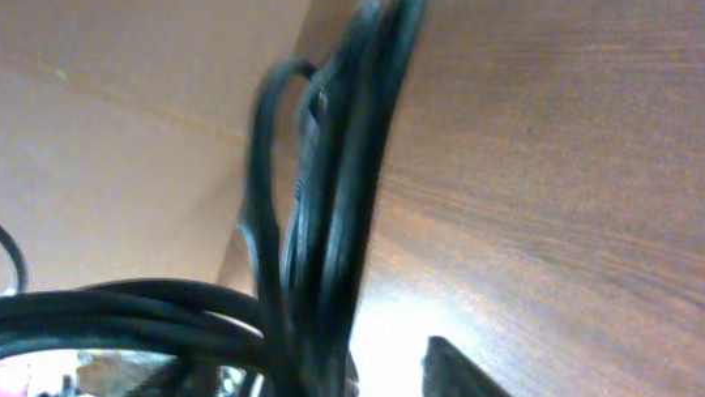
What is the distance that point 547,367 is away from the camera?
13.74 inches

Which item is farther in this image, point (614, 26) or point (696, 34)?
point (614, 26)

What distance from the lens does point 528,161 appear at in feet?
1.342

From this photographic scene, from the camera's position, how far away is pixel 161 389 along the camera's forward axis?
0.214ft

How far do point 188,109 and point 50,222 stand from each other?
31.5 centimetres

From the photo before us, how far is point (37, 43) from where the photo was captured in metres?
0.646

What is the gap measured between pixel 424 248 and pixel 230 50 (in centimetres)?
57.6

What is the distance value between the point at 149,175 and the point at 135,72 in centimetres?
18.7

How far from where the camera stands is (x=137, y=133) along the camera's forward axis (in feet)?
2.464

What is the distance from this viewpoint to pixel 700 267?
0.957 feet

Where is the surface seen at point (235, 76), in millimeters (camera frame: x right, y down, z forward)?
(-233, -242, 828)

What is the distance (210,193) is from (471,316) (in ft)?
1.988

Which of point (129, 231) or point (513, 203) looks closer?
point (513, 203)

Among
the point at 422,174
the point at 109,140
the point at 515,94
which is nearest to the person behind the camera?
the point at 515,94

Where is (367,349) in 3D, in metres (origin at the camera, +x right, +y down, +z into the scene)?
(0.017, 0.181, 0.509)

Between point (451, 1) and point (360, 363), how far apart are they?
46.7 cm

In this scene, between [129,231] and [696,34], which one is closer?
[696,34]

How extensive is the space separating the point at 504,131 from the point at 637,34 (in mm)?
130

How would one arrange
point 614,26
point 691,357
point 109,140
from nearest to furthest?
1. point 691,357
2. point 614,26
3. point 109,140

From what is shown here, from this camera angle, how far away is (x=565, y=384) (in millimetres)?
335

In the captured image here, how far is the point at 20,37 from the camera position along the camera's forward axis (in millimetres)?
633

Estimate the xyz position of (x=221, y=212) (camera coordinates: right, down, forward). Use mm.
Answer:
(-275, 29, 868)

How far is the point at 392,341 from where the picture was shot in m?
0.483
